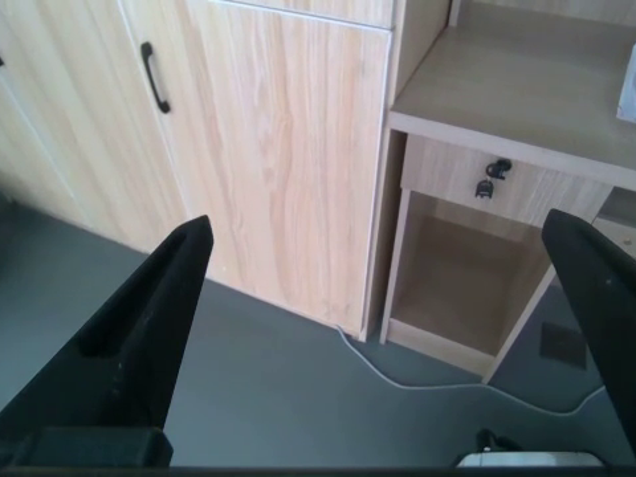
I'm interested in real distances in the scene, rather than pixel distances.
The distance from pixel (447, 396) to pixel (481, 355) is 124 mm.
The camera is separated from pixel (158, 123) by 759 mm.
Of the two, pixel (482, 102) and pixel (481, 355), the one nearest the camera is pixel (482, 102).
